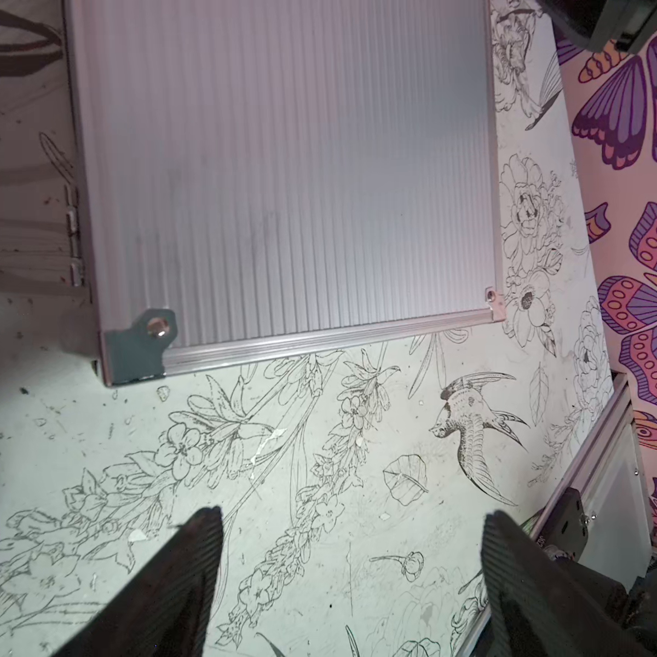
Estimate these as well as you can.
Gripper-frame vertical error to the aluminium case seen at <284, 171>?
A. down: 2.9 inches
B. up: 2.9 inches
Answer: B
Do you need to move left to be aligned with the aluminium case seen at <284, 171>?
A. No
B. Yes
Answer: B
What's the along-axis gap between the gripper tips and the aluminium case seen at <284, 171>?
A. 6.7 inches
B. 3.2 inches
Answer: B
